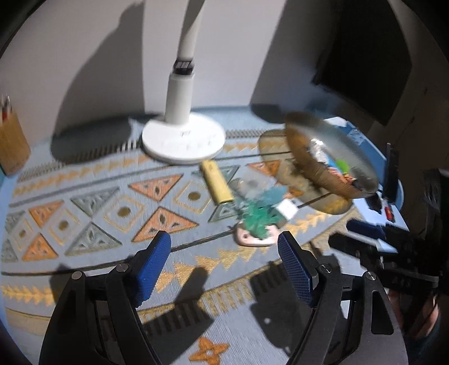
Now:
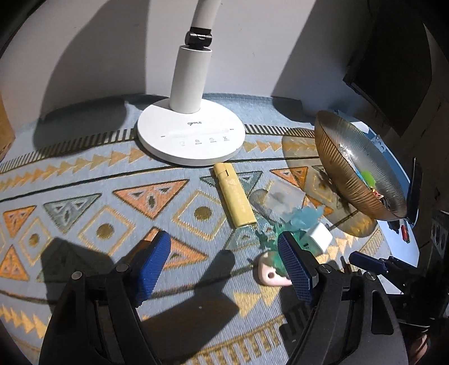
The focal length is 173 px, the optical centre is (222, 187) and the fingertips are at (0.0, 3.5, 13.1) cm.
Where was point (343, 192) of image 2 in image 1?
[313, 178]
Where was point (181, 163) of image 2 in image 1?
[177, 162]
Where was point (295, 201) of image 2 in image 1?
[268, 186]
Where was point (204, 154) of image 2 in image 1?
[193, 155]
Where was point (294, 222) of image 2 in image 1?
[263, 199]
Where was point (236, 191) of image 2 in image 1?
[218, 179]
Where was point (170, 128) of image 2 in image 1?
[167, 137]
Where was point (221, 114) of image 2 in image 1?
[205, 124]
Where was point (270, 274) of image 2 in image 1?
[245, 235]
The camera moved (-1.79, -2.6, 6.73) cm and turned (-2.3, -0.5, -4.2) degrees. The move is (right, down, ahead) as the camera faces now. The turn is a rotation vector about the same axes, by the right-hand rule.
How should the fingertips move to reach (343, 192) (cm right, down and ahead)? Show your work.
Same point in image 1: (313, 178)
Lens distortion: too large to triangulate
Depth ≈ 21.9 cm
Right of the camera ≈ 18.5 cm
Down from the camera ≈ 0.8 cm
Offset = (right, down, depth) - fingertips = (18.5, 0.8, 21.9) - (0.0, 3.5, 13.1) = (18.5, -2.7, 8.8) cm
Between the fingers? no
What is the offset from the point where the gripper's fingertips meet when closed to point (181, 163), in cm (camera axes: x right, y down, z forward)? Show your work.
Same point in image 1: (177, 162)
Lens distortion: small
Without the rotation = (177, 162) rotated by (2.3, 0.5, 4.2) degrees = (181, 152)
Shift in y = 152 - 163 = -11 px
Pixels from centre = 152 - 187 = -35 px
Depth = (focal length × move down - pixels from centre × move ahead) / shift = (173 × (-2.6) - (-35) × 6.73) / (-11) = (-449.8 - (-235.55)) / (-11) = -214.25 / (-11) = 19.5 cm
Right of the camera ≈ -4.8 cm
Down from the camera ≈ -2.8 cm
Offset = (right, down, depth) - fingertips = (-4.8, -2.8, 19.5) - (0.0, 3.5, 13.1) = (-4.8, -6.3, 6.4) cm
Between the fingers? no
